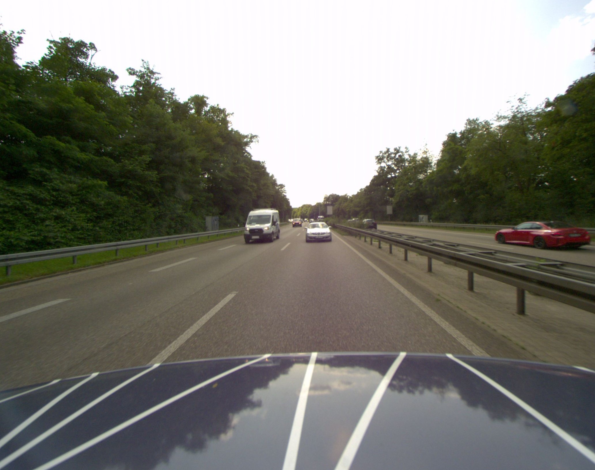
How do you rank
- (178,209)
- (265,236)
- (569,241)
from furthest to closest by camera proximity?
(178,209), (265,236), (569,241)

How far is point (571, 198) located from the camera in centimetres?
1863

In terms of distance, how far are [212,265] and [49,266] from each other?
543 cm

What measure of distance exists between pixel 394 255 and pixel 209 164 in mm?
22736

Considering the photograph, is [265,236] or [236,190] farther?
[236,190]

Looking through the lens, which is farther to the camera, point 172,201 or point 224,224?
point 224,224

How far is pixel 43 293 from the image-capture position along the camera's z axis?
742 centimetres

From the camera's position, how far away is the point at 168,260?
12.6 metres

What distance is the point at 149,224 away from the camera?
1900cm

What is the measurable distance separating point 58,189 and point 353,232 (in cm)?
1705

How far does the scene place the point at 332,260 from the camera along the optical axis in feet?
33.7

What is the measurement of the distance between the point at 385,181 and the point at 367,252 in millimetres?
55043

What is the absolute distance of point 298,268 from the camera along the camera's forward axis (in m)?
9.05

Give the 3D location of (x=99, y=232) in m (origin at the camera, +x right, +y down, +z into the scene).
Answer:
(-9.82, -0.15, 13.86)

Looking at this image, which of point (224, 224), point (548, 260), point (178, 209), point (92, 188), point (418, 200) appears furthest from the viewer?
point (418, 200)

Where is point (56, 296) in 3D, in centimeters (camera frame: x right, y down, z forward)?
(-595, 150, 707)

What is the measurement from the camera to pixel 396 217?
62.3m

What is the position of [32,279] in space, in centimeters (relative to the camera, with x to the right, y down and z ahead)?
(-798, 132, 864)

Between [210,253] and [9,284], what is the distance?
7340 millimetres

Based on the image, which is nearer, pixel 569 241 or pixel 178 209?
pixel 569 241

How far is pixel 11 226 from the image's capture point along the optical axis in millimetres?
10784

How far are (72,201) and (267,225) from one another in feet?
33.9

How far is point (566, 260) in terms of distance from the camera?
10147mm
